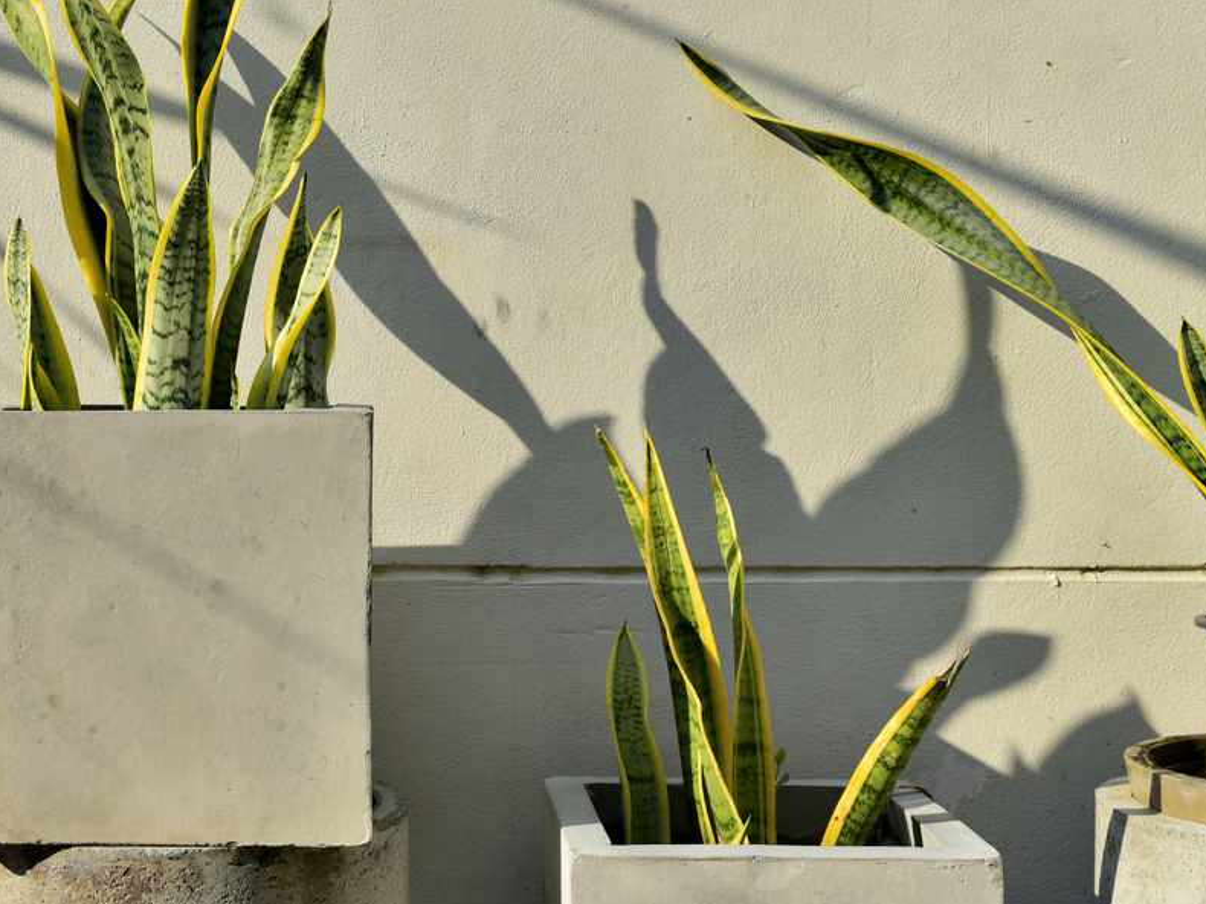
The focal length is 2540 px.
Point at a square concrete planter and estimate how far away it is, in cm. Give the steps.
Position in the image: (159, 626)
Endpoints: (141, 842), (177, 411)
Size in pixels = √((177 − 141)² + (842 − 411)²) = 433 px
Physical size ≈ 28.4 cm
Depth = focal length × physical size / size in pixels = 2540 × 28.4 / 433 = 166.6 cm
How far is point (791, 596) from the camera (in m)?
2.02
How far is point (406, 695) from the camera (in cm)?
201.2
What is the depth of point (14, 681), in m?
1.68
